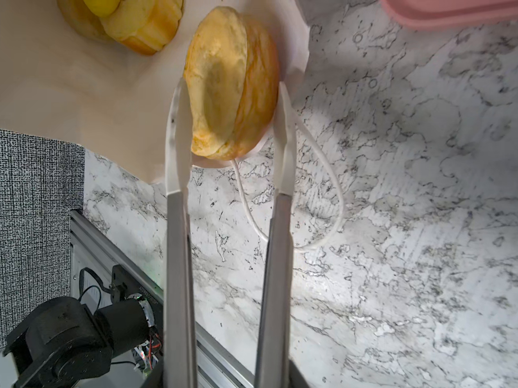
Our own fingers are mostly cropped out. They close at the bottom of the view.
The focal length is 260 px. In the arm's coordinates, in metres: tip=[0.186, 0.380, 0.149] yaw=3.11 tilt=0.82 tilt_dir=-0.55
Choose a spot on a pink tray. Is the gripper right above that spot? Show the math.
Pink tray: pixel (446, 15)
Spot straight below the gripper: (349, 284)
Gap right in the picture ~ 0.046 m
Gap up in the picture ~ 0.152 m
Picture right, in the arm's axes = (cos(yaw), sin(yaw)) = (cos(3.11), sin(3.11)) = (-1.000, 0.032)
Picture up, in the arm's axes = (-sin(yaw), cos(yaw)) = (-0.032, -1.000)
Move = gap right * picture right + gap up * picture up = 0.046 * (-1.000, 0.032) + 0.152 * (-0.032, -1.000) = (-0.051, -0.151) m
Goal = tip + move = (0.186, 0.380) + (-0.051, -0.151) = (0.135, 0.229) m
Length of the move = sqrt((-0.051)**2 + (-0.151)**2) = 0.159 m
Lined up (within 0.02 m)? 0.159 >= 0.02, so no
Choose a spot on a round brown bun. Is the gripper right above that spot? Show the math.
Round brown bun: pixel (232, 54)
Spot straight below the gripper: (349, 284)
Gap right in the picture ~ -0.028 m
Gap up in the picture ~ 0.124 m
Picture right, in the arm's axes = (cos(yaw), sin(yaw)) = (cos(3.11), sin(3.11)) = (-1.000, 0.032)
Picture up, in the arm's axes = (-sin(yaw), cos(yaw)) = (-0.032, -1.000)
Move = gap right * picture right + gap up * picture up = -0.028 * (-1.000, 0.032) + 0.124 * (-0.032, -1.000) = (0.024, -0.125) m
Goal = tip + move = (0.186, 0.380) + (0.024, -0.125) = (0.210, 0.255) m
Length of the move = sqrt(0.024**2 + (-0.125)**2) = 0.127 m
Lined up (within 0.02 m)? 0.127 >= 0.02, so no
